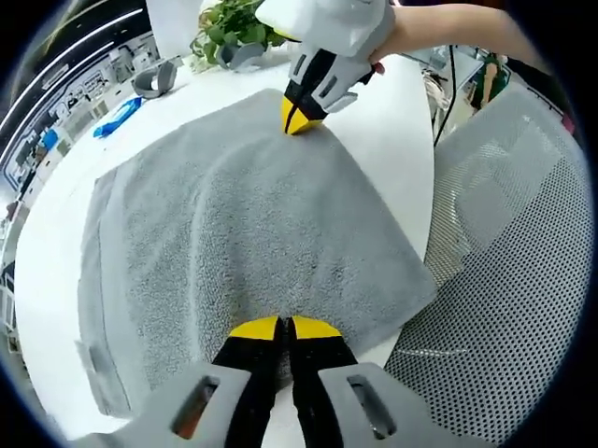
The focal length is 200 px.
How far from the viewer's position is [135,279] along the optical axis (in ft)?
0.414

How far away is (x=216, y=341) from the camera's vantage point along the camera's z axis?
0.102m

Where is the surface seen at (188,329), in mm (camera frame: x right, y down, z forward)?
(-72, 71, 110)

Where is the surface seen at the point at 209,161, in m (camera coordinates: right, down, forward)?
(-0.090, -0.071, 0.194)

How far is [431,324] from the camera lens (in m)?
0.108

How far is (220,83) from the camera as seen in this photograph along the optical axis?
0.368 meters

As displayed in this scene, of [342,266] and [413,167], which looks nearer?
[342,266]

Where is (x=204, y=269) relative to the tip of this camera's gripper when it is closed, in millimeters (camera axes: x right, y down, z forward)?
(-59, -21, 2)

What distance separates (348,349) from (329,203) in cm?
11.8

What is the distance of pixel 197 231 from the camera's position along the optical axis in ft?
0.472

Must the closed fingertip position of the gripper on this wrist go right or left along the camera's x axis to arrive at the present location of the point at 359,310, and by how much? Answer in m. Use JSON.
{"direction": "right", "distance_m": 0.048}

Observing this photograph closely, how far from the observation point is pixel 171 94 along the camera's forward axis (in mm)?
383

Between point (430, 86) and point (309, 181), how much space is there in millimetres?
943

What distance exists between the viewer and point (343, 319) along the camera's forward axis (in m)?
0.117

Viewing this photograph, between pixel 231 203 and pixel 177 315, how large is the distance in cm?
10.2

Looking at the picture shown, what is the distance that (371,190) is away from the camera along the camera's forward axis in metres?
0.173

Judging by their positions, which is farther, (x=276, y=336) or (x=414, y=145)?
(x=414, y=145)

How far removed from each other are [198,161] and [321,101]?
145mm

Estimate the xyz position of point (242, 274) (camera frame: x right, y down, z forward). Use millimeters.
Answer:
(-34, 32, 128)

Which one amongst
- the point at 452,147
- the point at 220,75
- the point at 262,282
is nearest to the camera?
the point at 262,282

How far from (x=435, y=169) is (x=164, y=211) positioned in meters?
0.329

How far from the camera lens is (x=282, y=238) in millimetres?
148

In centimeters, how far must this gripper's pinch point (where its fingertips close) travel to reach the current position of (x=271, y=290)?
1.4

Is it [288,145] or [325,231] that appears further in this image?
[288,145]

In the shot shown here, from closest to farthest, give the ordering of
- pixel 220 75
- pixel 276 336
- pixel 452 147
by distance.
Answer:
pixel 276 336, pixel 452 147, pixel 220 75

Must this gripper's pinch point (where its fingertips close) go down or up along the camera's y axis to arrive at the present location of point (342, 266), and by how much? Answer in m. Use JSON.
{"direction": "up", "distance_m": 0.022}

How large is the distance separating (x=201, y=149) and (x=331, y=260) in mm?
193
